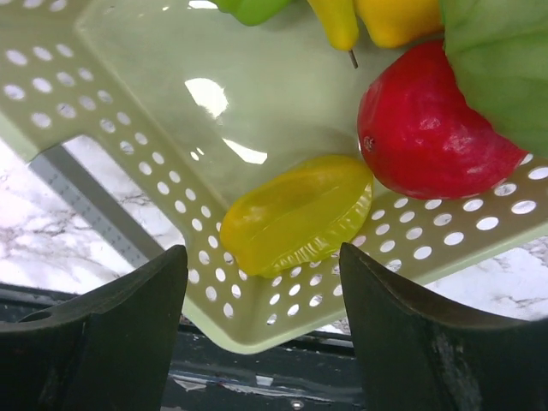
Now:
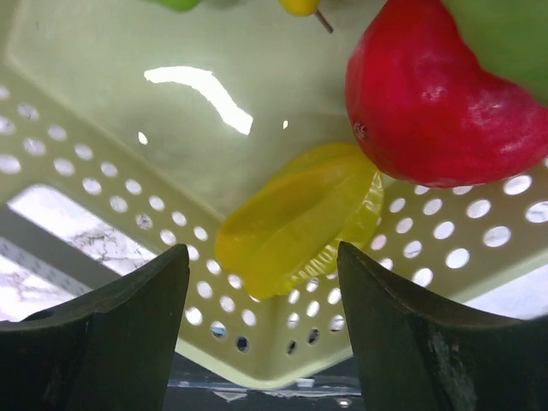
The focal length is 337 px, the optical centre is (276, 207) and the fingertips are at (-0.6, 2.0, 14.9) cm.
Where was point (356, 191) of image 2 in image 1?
[351, 193]
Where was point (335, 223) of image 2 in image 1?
[327, 219]
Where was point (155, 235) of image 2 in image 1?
[170, 201]
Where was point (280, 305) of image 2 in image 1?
[263, 287]
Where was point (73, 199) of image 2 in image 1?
[110, 154]
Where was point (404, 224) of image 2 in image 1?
[382, 228]
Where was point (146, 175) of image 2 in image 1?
[170, 151]
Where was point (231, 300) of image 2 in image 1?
[224, 273]
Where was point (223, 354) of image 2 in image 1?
[213, 314]
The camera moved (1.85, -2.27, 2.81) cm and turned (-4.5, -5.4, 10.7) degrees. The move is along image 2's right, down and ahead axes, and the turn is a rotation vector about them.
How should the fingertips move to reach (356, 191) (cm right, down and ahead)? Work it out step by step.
In image 1: (351, 193)
Lens distortion: small
Without the rotation = (351, 193) rotated by (4.5, 5.4, -10.7) degrees = (379, 149)
Disparity in y = 149 − 191 = -42 px
Pixels from centre = 149 − 207 = -58 px
Depth = (focal length × move down − pixels from centre × move ahead) ÷ disparity = (337 × (-2.27) − (-58) × 2.81) ÷ (-42) = (-764.99 − (-162.98)) ÷ (-42) = -602.01 ÷ (-42) = 14.3 cm
Right of the camera = (x − centre x) × depth ÷ focal length = (356 − 276) × 14.3 ÷ 337 = 3.4 cm
Down from the camera = (y − centre y) × depth ÷ focal length = (191 − 207) × 14.3 ÷ 337 = -0.7 cm
From the fingertips = (right, down, depth) − fingertips = (3.4, -0.7, 14.3) − (-0.6, 2.0, 14.9) = (4.0, -2.7, -0.6) cm
Would closing now pinch that exact spot? no
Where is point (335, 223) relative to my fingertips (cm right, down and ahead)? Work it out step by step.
In image 1: (327, 219)
Lens distortion: small
Without the rotation = (327, 219) rotated by (4.5, 5.4, -10.7) degrees = (359, 180)
Disparity in y = 180 − 223 = -43 px
Pixels from centre = 180 − 207 = -27 px
Depth = (focal length × move down − pixels from centre × move ahead) ÷ disparity = (337 × (-2.27) − (-27) × 2.81) ÷ (-43) = (-764.99 − (-75.87)) ÷ (-43) = -689.12 ÷ (-43) = 16.0 cm
Right of the camera = (x − centre x) × depth ÷ focal length = (335 − 276) × 16.0 ÷ 337 = 2.8 cm
Down from the camera = (y − centre y) × depth ÷ focal length = (223 − 207) × 16.0 ÷ 337 = 0.8 cm
From the fingertips = (right, down, depth) − fingertips = (2.8, 0.8, 16.0) − (-0.6, 2.0, 14.9) = (3.4, -1.2, 1.1) cm
Would closing now pinch that exact spot? no
